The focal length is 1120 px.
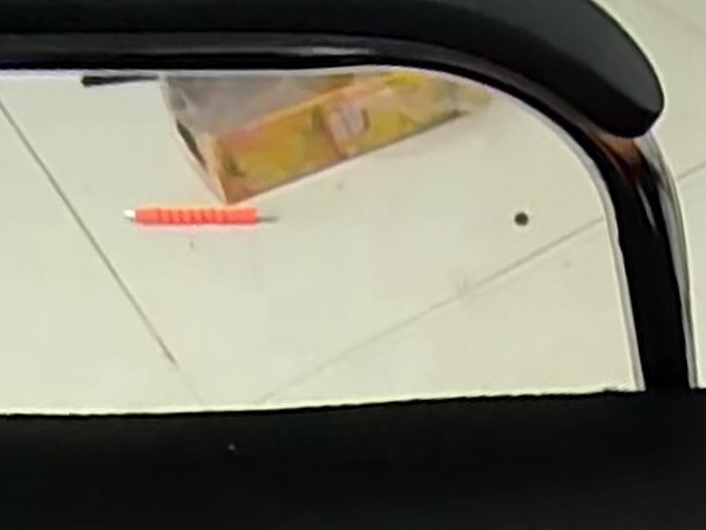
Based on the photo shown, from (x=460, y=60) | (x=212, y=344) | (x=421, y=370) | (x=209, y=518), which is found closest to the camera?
(x=460, y=60)

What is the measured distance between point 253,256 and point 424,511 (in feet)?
2.754

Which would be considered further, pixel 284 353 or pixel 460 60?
pixel 284 353

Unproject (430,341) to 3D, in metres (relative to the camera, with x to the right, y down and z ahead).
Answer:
(0.080, 0.078, 1.135)

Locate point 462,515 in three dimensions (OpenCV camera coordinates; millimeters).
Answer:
(42, 97, 428)

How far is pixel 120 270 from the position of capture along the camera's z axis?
4.213 ft

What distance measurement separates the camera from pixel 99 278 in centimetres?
129.8

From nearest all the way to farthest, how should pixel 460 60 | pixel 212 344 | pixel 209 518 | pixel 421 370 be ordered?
pixel 460 60 → pixel 209 518 → pixel 421 370 → pixel 212 344

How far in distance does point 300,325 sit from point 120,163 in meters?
0.278

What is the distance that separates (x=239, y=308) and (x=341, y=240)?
0.134 metres

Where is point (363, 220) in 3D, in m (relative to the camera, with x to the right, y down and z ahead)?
(0.012, -0.048, 1.231)

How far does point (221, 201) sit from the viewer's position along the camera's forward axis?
1288mm

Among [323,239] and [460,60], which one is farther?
[323,239]

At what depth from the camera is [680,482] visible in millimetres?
414

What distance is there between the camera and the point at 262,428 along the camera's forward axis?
48.3 cm

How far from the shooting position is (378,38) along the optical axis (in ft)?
1.137

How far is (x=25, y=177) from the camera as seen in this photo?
134.3cm

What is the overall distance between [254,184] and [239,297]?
0.134m

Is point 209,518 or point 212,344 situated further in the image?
point 212,344

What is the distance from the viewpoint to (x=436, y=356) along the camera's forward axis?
1133mm

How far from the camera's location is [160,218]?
128.4cm

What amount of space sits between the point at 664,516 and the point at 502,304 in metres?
0.753

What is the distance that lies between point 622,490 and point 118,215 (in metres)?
0.949
